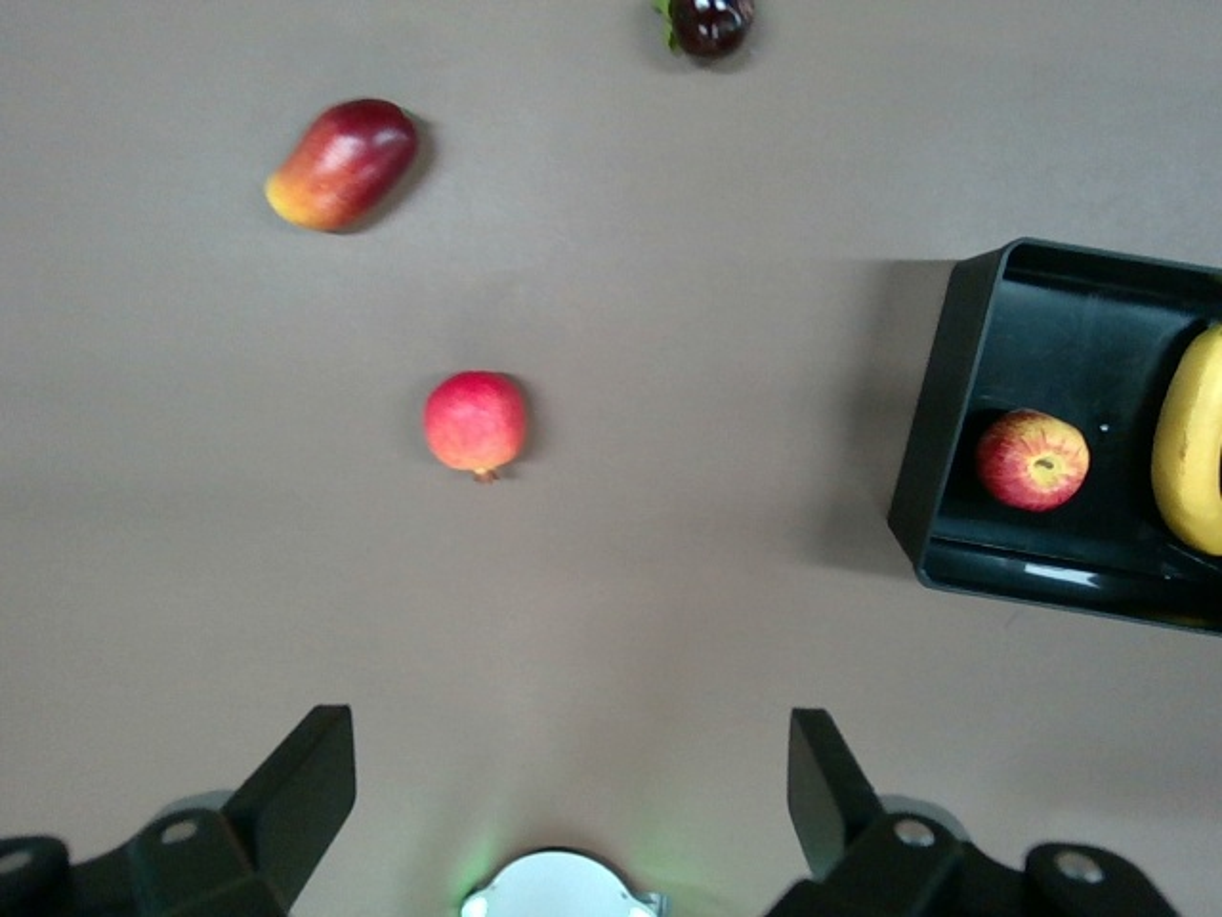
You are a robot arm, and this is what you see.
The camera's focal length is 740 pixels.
Question: To list the all-red round fruit at (478, 409) ahead of the red-and-yellow apple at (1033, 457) when naming things across the image from one edge to the other, which edge, right or left, do you begin at?
Answer: left

Question: Which border of the image, left or right, is nearer to the curved yellow banana?
Answer: right

Question: In standard image pixel coordinates, would the check x(the curved yellow banana) > x(the all-red round fruit at (478, 409)) pass?
Answer: yes

Question: For the red-and-yellow apple to come late in a sideways sweep across the picture, which side should the sweep start on, left or right?
Answer: left

